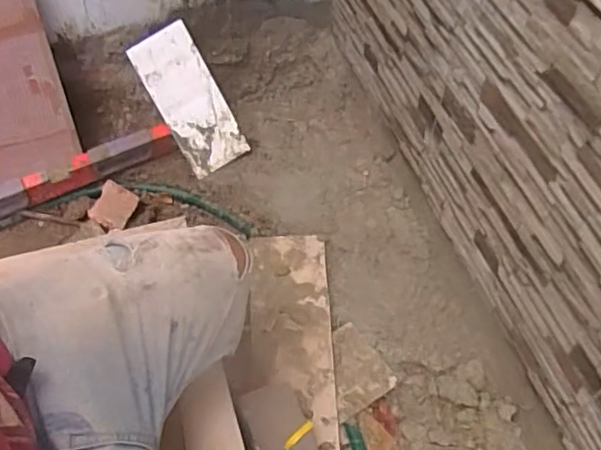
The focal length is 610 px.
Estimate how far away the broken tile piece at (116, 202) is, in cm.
109.1
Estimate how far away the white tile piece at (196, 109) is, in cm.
107.3
